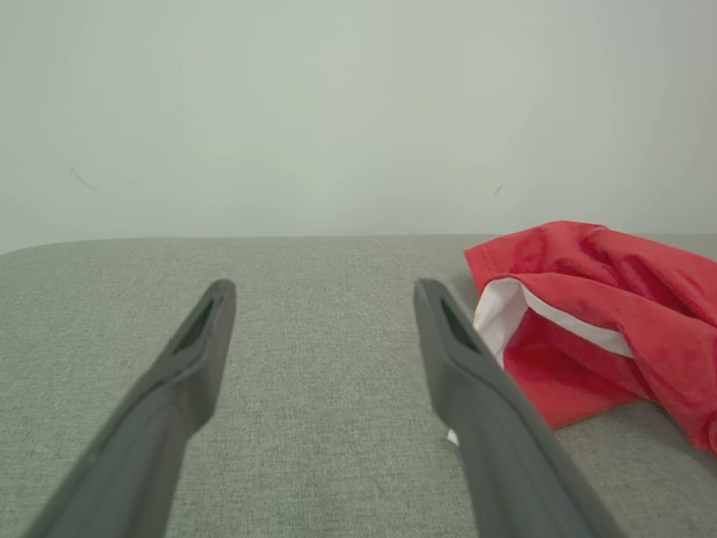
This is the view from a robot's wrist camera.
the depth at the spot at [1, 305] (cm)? Depth: 32.0 cm.
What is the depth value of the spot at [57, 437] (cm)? Roughly 21.8 cm from the viewpoint.
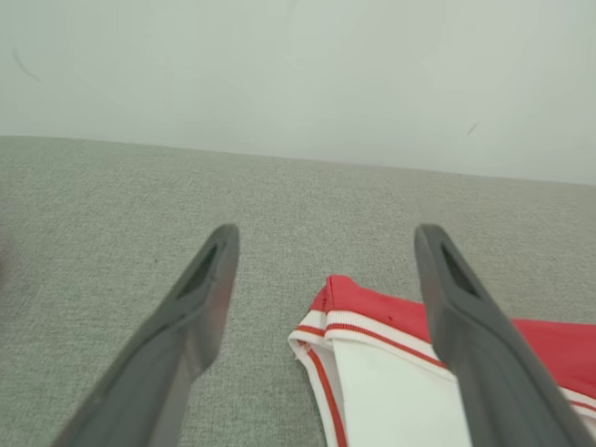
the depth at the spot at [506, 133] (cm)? Depth: 57.9 cm.
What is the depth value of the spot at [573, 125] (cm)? Roughly 57.6 cm from the viewpoint.
